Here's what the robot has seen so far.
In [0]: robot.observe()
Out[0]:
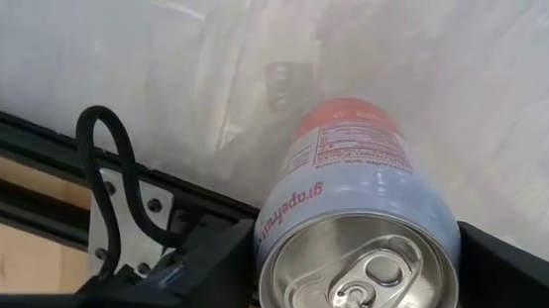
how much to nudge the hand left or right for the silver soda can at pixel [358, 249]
right 2 mm
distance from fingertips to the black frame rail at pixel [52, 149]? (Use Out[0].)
202 mm
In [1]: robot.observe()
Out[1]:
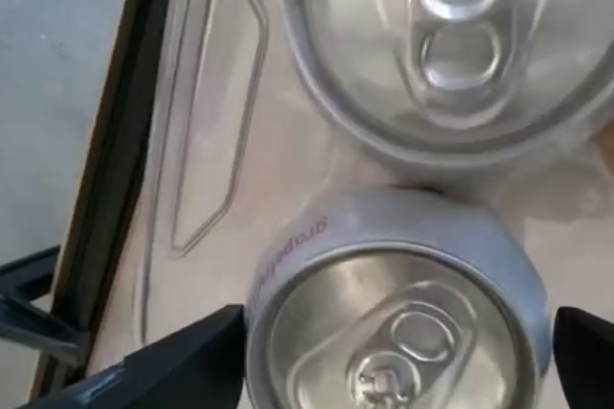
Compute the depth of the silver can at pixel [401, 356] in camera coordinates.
92 mm
